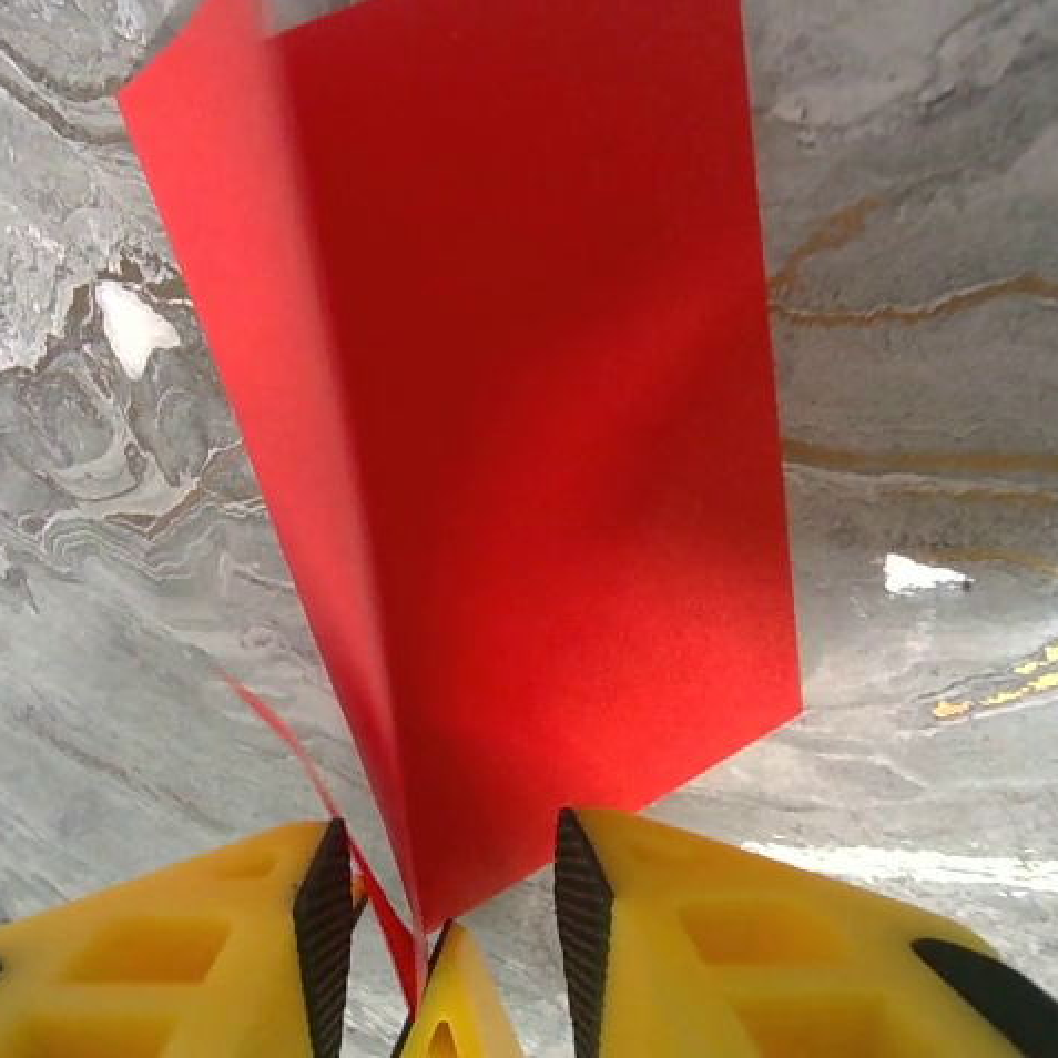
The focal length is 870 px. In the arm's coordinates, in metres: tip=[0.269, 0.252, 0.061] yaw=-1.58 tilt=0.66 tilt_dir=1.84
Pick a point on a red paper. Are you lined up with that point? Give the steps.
Red paper: pixel (462, 216)
Where the gripper would land if lowered vertically: (585, 691)
Error right in the image ≈ -0.019 m
Error up in the image ≈ 0.057 m
Image right, in the arm's axes = (cos(yaw), sin(yaw)) = (cos(-1.58), sin(-1.58)) = (-0.009, -1.000)
Image up, in the arm's axes = (-sin(yaw), cos(yaw)) = (1.000, -0.009)
Move = error right × image right + error up × image up = -0.019 × (-0.009, -1.000) + 0.057 × (1.000, -0.009) = (0.057, 0.018) m
New position = tip + move = (0.269, 0.252) + (0.057, 0.018) = (0.326, 0.270) m
Distance to move = √(0.057² + 0.018²) = 0.060 m
Lined up (within 0.02 m)? 0.060 ≥ 0.02, so no
